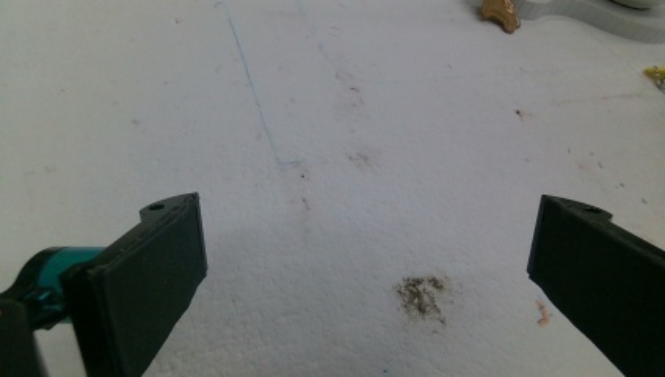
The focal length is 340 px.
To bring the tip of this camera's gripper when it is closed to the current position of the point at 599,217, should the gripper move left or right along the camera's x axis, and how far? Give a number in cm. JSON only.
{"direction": "right", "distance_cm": 5.3}

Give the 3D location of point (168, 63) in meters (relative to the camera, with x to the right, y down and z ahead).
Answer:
(-0.094, -0.072, 0.194)

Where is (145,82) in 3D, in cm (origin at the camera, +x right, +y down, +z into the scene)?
(-10.1, -5.7, 18.2)

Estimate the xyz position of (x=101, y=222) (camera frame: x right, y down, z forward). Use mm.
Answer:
(-93, 13, 136)

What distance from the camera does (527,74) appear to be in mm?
263

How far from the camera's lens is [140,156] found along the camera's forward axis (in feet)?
0.513

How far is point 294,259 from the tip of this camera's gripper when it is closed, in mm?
44

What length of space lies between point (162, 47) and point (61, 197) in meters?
0.107

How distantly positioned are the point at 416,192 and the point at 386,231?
0.099 ft

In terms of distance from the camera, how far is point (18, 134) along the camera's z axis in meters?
0.151

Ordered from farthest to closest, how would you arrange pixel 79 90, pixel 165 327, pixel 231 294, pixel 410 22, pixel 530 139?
pixel 410 22
pixel 530 139
pixel 79 90
pixel 231 294
pixel 165 327

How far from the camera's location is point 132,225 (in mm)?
138

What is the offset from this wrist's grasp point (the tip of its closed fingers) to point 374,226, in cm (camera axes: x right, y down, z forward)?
(1.0, 1.0, 4.5)

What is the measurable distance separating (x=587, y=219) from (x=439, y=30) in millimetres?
240

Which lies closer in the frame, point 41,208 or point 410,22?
point 41,208

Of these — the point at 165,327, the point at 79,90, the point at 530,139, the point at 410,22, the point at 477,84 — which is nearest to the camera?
the point at 165,327

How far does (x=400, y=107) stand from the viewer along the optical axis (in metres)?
0.210

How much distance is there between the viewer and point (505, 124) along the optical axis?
8.69 inches

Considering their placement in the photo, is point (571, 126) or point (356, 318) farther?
point (571, 126)

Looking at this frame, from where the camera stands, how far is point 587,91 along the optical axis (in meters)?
0.265

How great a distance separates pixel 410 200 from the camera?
0.171 metres

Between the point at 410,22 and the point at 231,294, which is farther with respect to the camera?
the point at 410,22

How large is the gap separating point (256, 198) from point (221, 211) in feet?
0.053

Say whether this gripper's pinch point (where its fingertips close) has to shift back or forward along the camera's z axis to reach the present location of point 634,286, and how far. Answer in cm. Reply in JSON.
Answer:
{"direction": "back", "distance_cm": 4.8}

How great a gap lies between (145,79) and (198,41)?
0.045 meters

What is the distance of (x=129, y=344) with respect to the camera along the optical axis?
5.7cm

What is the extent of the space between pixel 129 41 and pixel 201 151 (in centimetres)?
9.5
